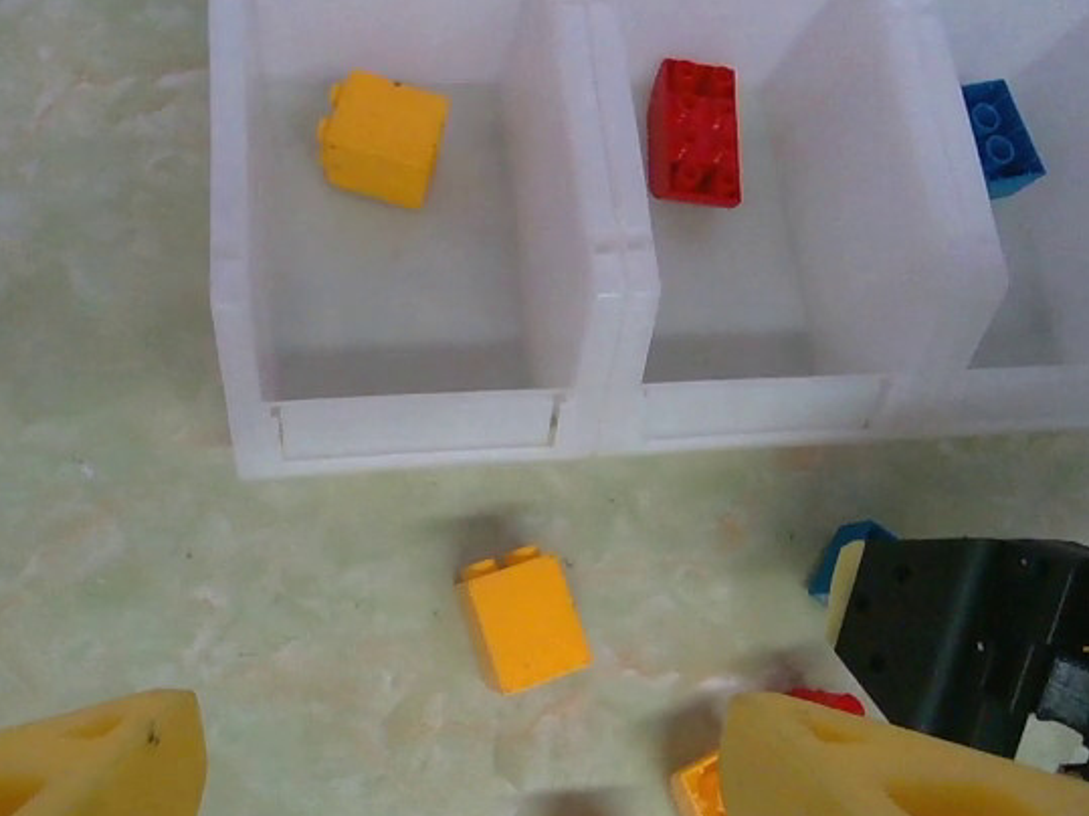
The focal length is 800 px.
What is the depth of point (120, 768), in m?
0.073
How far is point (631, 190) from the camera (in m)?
0.247
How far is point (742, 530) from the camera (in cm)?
31.0
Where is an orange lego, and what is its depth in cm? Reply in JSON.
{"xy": [522, 617], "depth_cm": 25.9}
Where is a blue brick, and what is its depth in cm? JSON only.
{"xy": [1007, 152], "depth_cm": 34.2}
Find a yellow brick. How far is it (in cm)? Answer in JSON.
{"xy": [378, 140], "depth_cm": 28.9}
